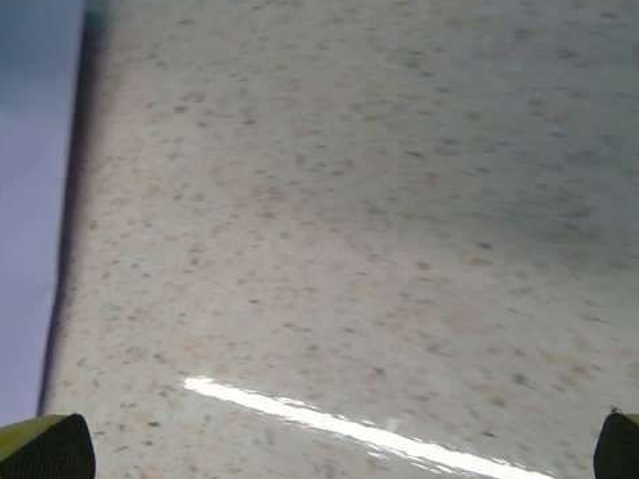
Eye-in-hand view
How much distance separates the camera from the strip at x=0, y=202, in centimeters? Close to 24.7 cm.
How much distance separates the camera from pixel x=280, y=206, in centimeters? Close to 19.5 cm.
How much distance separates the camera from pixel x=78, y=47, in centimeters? Close to 21.9 cm.
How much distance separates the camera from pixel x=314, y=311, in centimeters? Close to 19.2 cm.
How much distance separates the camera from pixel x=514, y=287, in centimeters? Close to 16.6 cm.
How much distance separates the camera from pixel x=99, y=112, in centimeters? Close to 22.6 cm.
